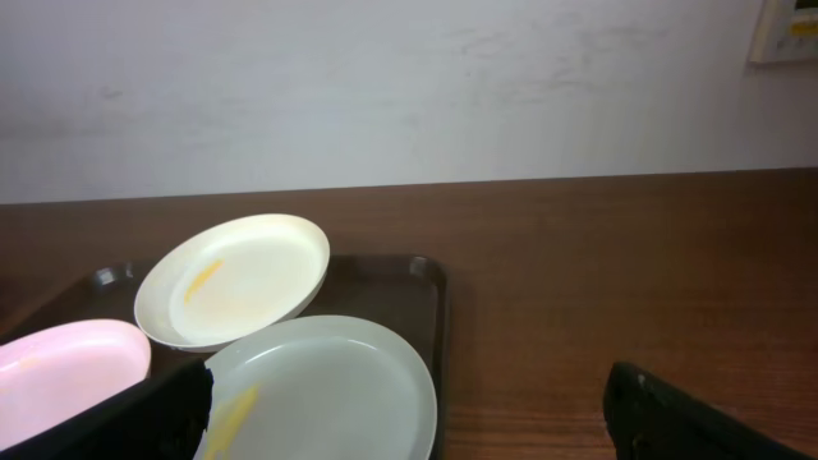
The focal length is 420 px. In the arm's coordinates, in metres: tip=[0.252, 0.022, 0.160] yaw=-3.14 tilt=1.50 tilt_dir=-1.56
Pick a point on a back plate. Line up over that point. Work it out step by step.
Back plate: pixel (237, 281)
Going straight down, the gripper lands: below the image
Offset right in the image ~ -0.194 m
Offset up in the image ~ 0.279 m
Image right, in the arm's axes = (cos(yaw), sin(yaw)) = (cos(-3.14), sin(-3.14)) = (-1.000, -0.002)
Image up, in the arm's axes = (-sin(yaw), cos(yaw)) = (0.002, -1.000)
Move = offset right * image right + offset up * image up = -0.194 * (-1.000, -0.002) + 0.279 * (0.002, -1.000) = (0.195, -0.279) m
Target = tip + move = (0.252, 0.022) + (0.195, -0.279) = (0.447, -0.257) m
Distance to move = sqrt(0.195**2 + (-0.279)**2) = 0.340 m
Lined up before moving (within 0.02 m)? 0.340 >= 0.02, so no
